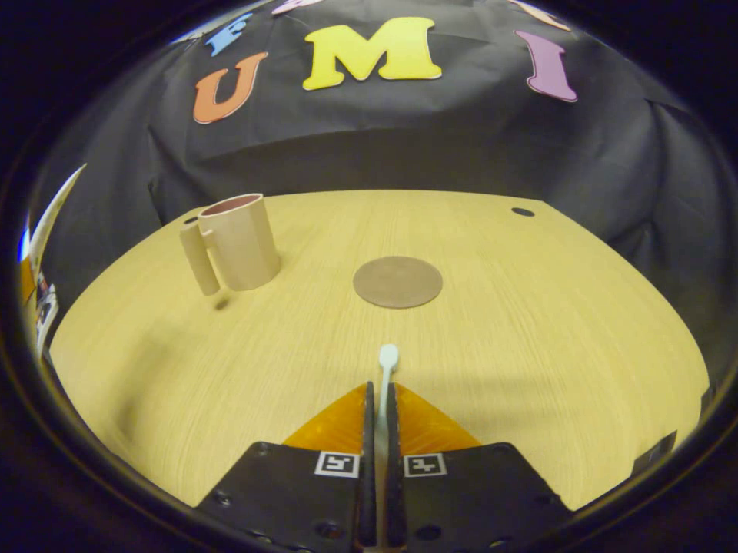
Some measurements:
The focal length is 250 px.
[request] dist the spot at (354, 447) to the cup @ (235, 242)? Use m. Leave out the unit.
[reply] 0.252
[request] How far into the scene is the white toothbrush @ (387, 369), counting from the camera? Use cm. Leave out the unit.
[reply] 17.1
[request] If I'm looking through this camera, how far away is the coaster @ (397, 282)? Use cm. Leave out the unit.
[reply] 27.3
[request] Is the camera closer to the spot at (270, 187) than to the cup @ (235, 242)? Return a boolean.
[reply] False
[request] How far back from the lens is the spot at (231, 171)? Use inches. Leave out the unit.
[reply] 24.0
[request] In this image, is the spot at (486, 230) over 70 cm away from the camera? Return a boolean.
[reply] False
